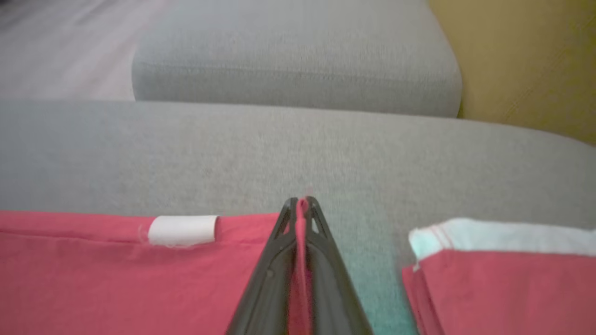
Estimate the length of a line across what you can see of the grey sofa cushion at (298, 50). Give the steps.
Physical span ≈ 50.6 cm
Endpoints: (140, 42), (455, 59)
Span in pixels = sqrt((455 - 140)^2 + (59 - 42)^2) = 315 px
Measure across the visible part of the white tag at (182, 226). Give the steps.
Physical span ≈ 1.8 cm
Endpoints: (182, 215), (182, 246)
Span in pixels = 246 - 215 = 31 px
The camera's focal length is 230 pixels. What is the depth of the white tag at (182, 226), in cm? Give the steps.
Distance = focal length * physical span / span in pixels = 230 * 1.8 / 31 = 13.4 cm
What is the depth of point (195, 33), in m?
0.347
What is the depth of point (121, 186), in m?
0.163
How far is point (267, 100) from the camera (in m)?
0.347
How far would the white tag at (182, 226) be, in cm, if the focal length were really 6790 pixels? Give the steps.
Distance = focal length * physical span / span in pixels = 6790 * 1.8 / 31 = 394.3 cm
